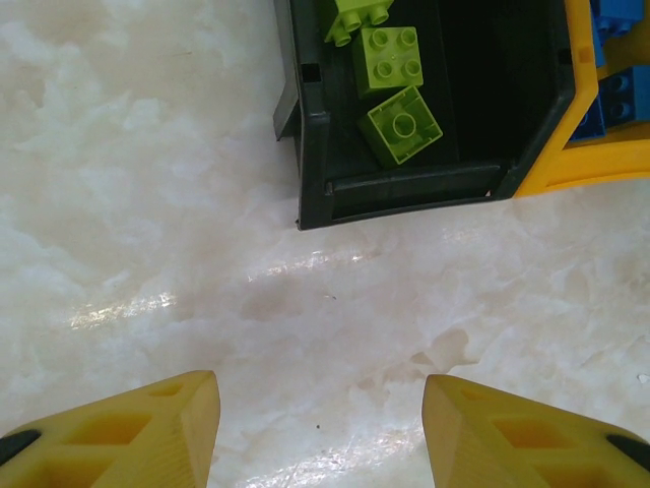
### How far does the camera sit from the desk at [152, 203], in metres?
Depth: 0.206 m.

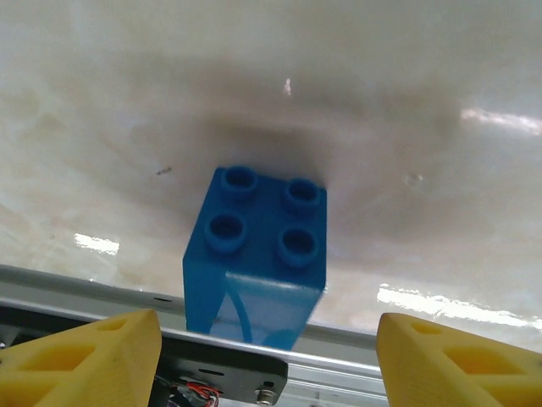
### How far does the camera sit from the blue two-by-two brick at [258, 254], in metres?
Depth: 0.076 m.

